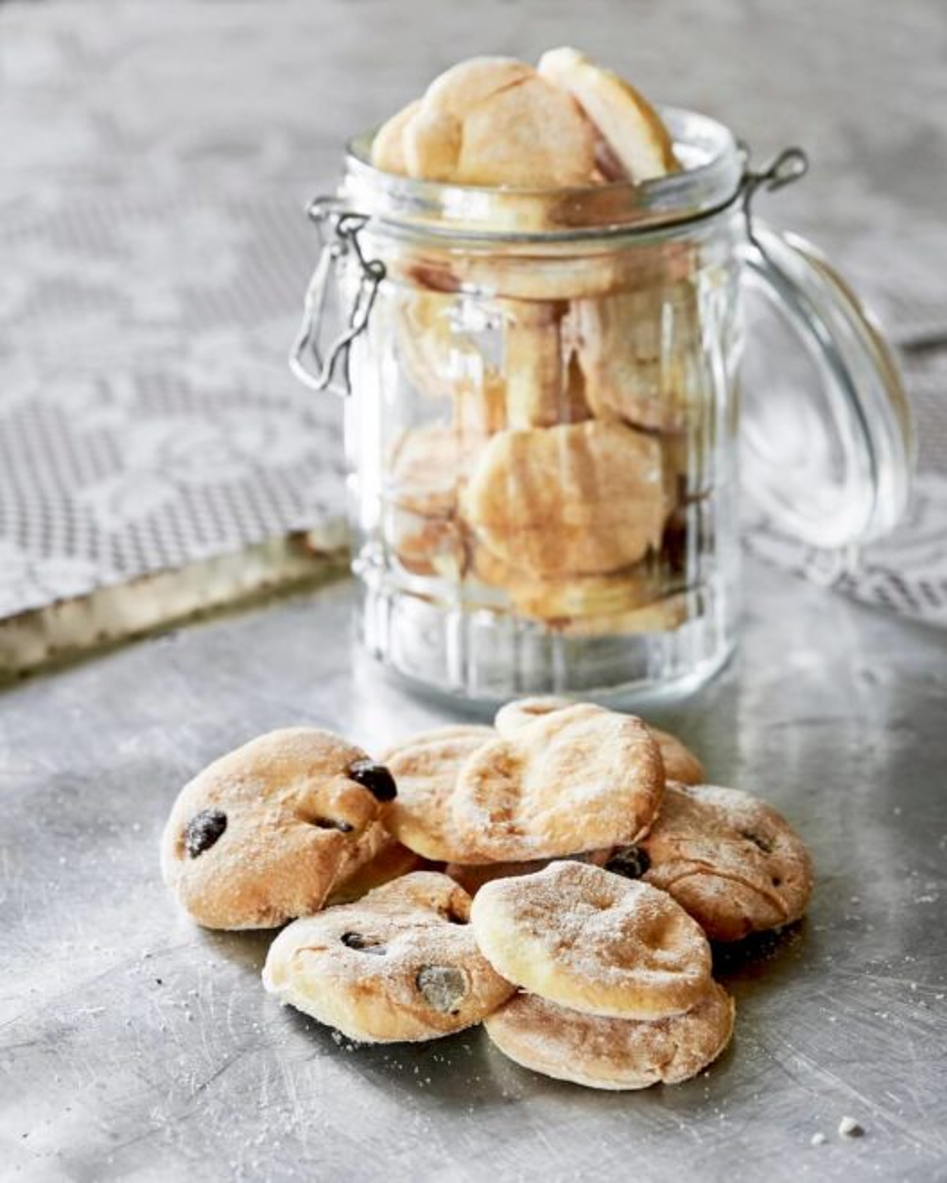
Input: Length of the cookie pile seen at (495,886) (longest side)? Round it. Answer in a sentence.
Output: In the real world, the longest dimension of the cookie pile seen at (495,886) is about 0.14 m.
Input: Sanity check: how long is the metal wire clasp seen at (318,291) really? Round it. Answer in a sentence.
Output: Tip to tip, the metal wire clasp seen at (318,291) measures about 0.05 m.
Input: I need to know which of the metal wire clasp seen at (318,291) and the cookie seen at (388,965) is farther from the camera. Answer in a sentence.
Output: Between the cookie seen at (388,965) and the metal wire clasp seen at (318,291), the one that lies farther from the camera is the metal wire clasp.
Input: what length is the jar rim
Round it. Answer in a sentence.
Output: The longest measurement of the jar rim is around 0.10 m.
